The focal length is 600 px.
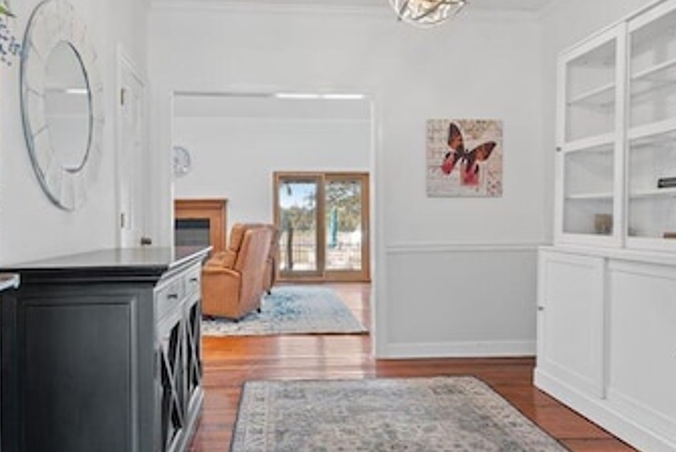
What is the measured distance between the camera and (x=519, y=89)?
494cm

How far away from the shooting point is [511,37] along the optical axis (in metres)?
4.93

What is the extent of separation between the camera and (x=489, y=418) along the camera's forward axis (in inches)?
129

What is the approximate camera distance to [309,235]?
10.3 m

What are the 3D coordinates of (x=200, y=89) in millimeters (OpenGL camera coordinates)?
(-1091, 1078, -4665)

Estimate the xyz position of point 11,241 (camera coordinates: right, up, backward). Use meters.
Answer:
(-1.16, -0.05, -2.07)

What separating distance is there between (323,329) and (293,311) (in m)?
1.14

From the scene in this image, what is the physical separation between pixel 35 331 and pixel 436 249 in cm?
343

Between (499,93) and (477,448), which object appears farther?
(499,93)

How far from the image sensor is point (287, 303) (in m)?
7.51

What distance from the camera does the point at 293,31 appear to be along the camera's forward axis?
15.5 feet

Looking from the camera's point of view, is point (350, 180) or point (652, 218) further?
point (350, 180)

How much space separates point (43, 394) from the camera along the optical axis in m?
1.94

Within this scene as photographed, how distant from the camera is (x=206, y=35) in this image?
465 cm

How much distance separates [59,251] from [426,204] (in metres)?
3.02

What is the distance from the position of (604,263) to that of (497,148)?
1878 mm

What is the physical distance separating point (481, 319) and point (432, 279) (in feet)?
1.67

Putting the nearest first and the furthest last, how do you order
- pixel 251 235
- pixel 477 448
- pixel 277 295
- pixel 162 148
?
1. pixel 477 448
2. pixel 162 148
3. pixel 251 235
4. pixel 277 295

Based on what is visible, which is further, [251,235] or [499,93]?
[251,235]

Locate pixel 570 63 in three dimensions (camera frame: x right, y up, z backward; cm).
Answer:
(145, 102, -380)

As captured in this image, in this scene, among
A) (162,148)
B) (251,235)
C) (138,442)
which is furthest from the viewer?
(251,235)

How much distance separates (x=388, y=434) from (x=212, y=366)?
1.83 meters

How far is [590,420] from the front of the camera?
130 inches
